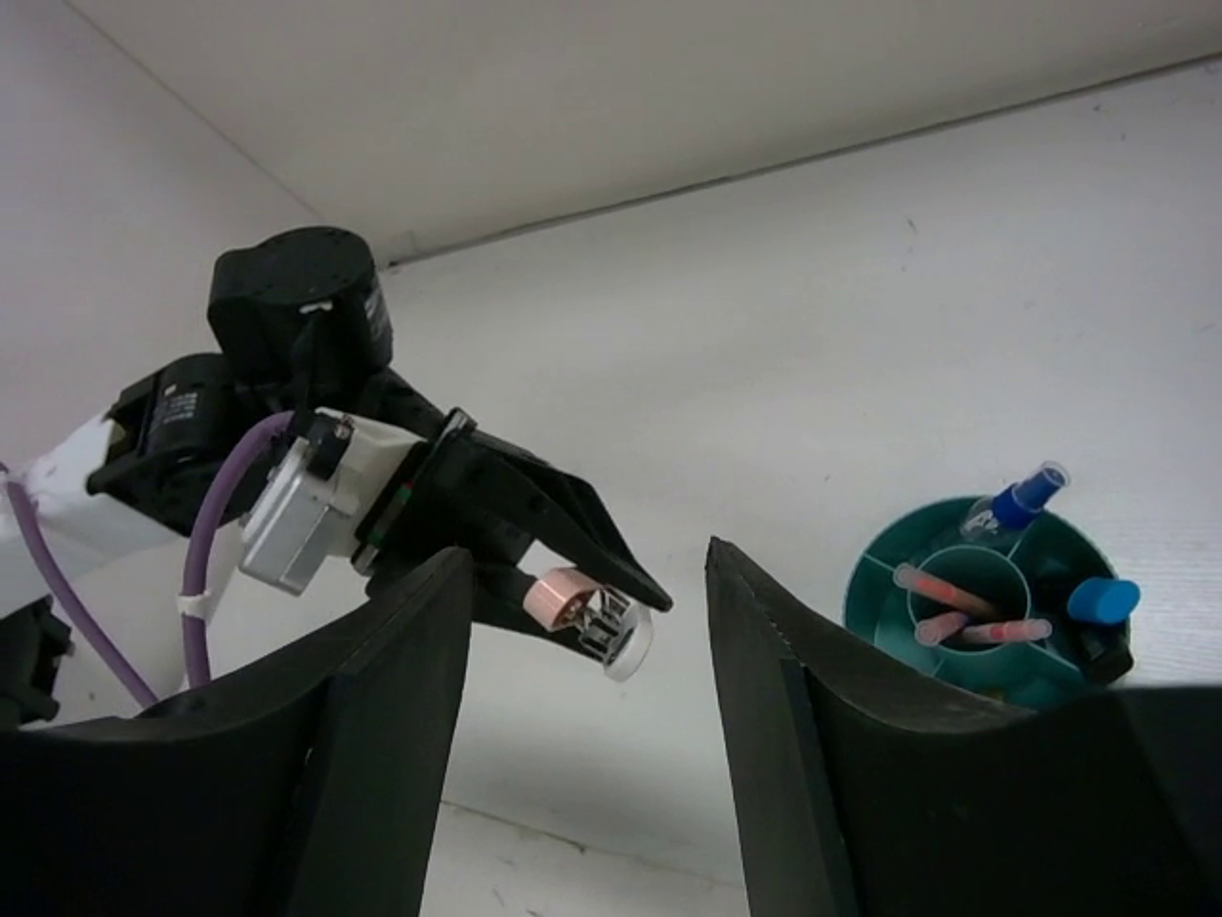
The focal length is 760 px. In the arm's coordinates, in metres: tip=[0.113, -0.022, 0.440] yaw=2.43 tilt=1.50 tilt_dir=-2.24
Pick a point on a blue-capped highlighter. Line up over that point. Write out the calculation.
Blue-capped highlighter: at (1104, 602)
Spot straight below the gripper: (962, 845)
Error right in the picture ≈ 0.110 m
Error up in the picture ≈ 0.085 m
Picture right, in the arm's axes = (cos(yaw), sin(yaw)) = (cos(2.43), sin(2.43)) = (-0.757, 0.653)
Picture up, in the arm's axes = (-sin(yaw), cos(yaw)) = (-0.653, -0.757)
Move = error right × picture right + error up × picture up = 0.110 × (-0.757, 0.653) + 0.085 × (-0.653, -0.757) = (-0.139, 0.007) m
New position = tip + move = (0.113, -0.022) + (-0.139, 0.007) = (-0.026, -0.015) m
Distance to move = √((-0.139)² + 0.007²) = 0.139 m
Lined up before moving (within 0.02 m)? 0.139 ≥ 0.02, so no
